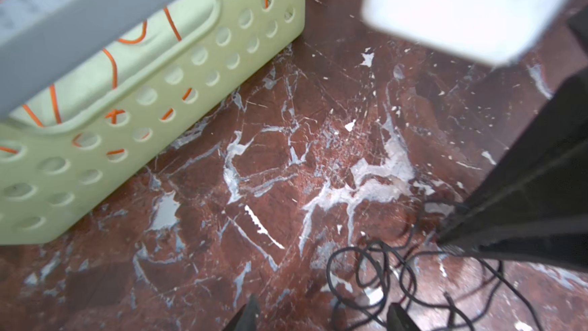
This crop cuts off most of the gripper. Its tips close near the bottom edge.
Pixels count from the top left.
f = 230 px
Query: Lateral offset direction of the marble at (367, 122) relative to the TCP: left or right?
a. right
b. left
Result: a. right
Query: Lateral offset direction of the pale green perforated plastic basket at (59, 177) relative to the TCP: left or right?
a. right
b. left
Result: b. left
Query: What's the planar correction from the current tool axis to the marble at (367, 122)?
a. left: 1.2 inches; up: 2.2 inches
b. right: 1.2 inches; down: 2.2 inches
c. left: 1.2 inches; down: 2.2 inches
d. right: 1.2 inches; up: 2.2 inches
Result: d. right: 1.2 inches; up: 2.2 inches
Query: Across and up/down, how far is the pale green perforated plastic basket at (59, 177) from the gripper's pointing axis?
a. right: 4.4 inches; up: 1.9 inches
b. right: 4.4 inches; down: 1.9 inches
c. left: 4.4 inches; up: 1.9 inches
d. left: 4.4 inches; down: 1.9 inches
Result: c. left: 4.4 inches; up: 1.9 inches
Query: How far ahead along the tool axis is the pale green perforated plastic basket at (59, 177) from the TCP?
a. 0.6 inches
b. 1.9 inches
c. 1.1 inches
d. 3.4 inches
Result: c. 1.1 inches
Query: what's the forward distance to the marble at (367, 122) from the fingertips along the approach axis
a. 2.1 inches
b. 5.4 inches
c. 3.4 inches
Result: c. 3.4 inches
